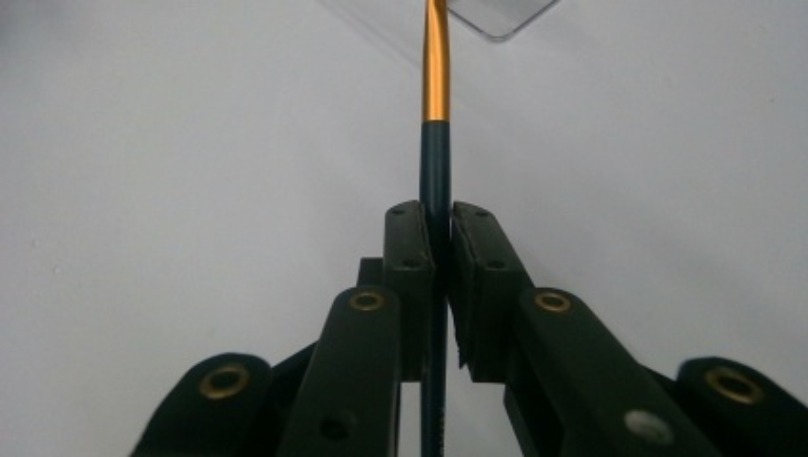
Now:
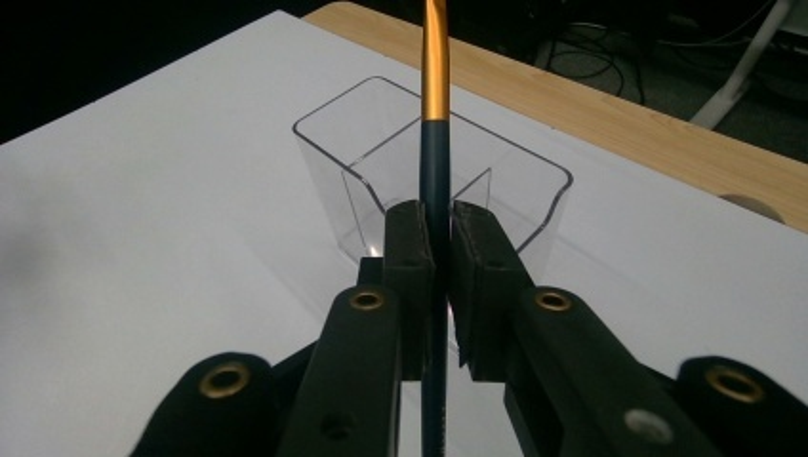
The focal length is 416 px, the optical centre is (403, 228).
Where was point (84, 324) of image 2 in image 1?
[100, 27]
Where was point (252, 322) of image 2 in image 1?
[267, 20]
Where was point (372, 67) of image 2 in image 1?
out of view
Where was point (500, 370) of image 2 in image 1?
on the gripper
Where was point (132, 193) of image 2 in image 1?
out of view
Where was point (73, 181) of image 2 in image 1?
out of view
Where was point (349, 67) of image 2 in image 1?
out of view
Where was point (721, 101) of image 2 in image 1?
out of view
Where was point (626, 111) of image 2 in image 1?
out of view
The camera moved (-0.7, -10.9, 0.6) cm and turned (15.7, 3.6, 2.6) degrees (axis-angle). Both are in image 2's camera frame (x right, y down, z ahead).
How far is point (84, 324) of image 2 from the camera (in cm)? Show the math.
Match in image 1: (100, 27)
Lens distortion: small
Without the rotation = (100, 27) rotated by (-15.7, -3.6, -2.6) degrees = (80, 161)
Disparity in y = 161 - 324 = -163 px
Pixels from centre = 161 - 228 = -67 px
Depth = (focal length * move down - pixels from centre * move ahead) / disparity = (416 * (-10.9) - (-67) * 0.6) / (-163) = (-4534.4 - (-40.2)) / (-163) = -4494.2 / (-163) = 27.6 cm
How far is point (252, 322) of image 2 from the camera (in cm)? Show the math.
Match in image 1: (267, 20)
Lens distortion: small
Without the rotation = (267, 20) rotated by (-15.7, -3.6, -2.6) degrees = (245, 152)
Disparity in y = 152 - 322 = -170 px
Pixels from centre = 152 - 228 = -76 px
Depth = (focal length * move down - pixels from centre * move ahead) / disparity = (416 * (-10.9) - (-76) * 0.6) / (-170) = (-4534.4 - (-45.6)) / (-170) = -4488.8 / (-170) = 26.4 cm
